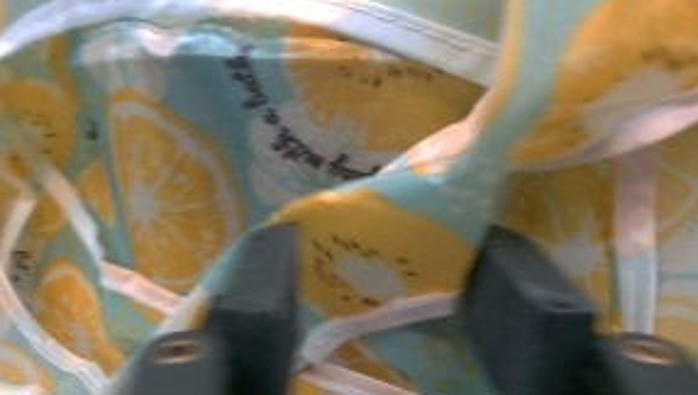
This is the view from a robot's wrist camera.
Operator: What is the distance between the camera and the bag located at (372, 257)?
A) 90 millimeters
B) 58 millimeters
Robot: A
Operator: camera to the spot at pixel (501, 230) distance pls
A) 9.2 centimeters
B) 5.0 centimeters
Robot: A
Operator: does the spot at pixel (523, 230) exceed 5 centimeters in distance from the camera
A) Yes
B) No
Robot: A
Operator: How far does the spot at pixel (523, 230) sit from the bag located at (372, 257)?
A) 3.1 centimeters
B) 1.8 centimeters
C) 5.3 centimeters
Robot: A
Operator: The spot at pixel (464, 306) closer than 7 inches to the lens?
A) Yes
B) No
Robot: A
